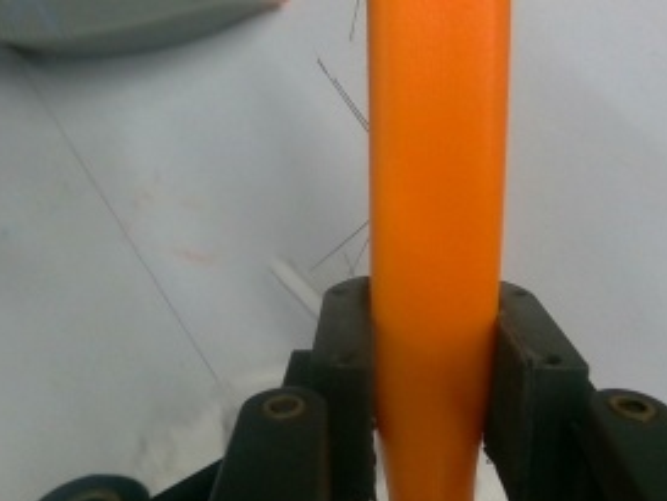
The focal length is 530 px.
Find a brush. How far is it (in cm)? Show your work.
Location: (436, 184)
Opposite edges: (370, 293), (497, 293)
Size in the image = 497 − 370 = 127 px
Physical size ≈ 2.1 cm
Distance from the camera = focal length × physical size ÷ size in the image = 530 × 2.1 ÷ 127 = 8.8 cm
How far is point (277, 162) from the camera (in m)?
0.237
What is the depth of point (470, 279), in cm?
8.7
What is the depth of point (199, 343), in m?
0.213
